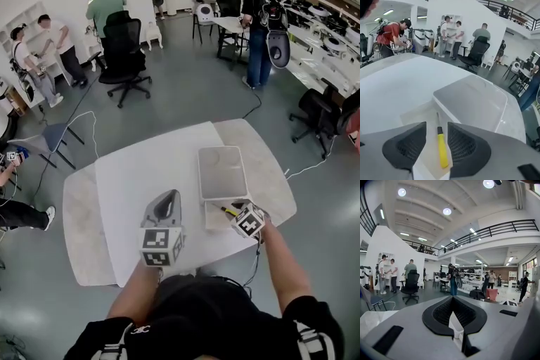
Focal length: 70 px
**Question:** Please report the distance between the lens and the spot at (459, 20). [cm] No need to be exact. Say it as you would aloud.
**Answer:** Two hundred forty-seven centimetres.

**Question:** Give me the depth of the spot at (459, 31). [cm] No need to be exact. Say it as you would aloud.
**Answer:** Two hundred forty-one centimetres.

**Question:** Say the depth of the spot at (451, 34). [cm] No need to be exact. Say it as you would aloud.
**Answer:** Two hundred eighty-six centimetres.

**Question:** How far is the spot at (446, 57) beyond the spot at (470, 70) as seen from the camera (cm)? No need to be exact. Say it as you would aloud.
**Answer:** Eighty-four centimetres.

